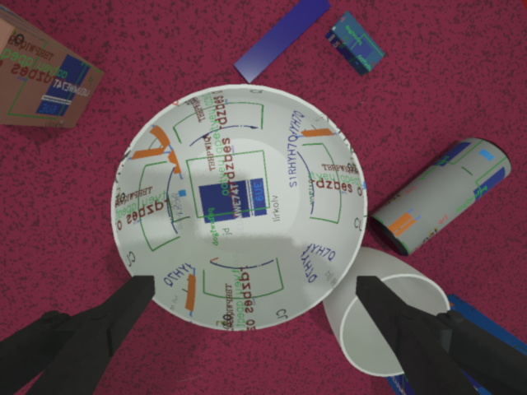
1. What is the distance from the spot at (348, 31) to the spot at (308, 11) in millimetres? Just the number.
41
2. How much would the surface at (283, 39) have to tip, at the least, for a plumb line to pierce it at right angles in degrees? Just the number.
0
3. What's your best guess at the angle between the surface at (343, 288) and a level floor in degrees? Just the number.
88
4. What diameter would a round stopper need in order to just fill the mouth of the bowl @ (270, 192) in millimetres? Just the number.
190
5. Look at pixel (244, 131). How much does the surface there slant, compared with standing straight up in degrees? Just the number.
46
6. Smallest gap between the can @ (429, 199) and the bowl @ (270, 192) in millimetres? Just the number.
45
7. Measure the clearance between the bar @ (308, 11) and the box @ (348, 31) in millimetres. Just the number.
13
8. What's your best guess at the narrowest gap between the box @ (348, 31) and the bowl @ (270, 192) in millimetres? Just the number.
84
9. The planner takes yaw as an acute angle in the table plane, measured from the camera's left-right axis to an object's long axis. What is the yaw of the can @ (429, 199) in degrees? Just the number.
40
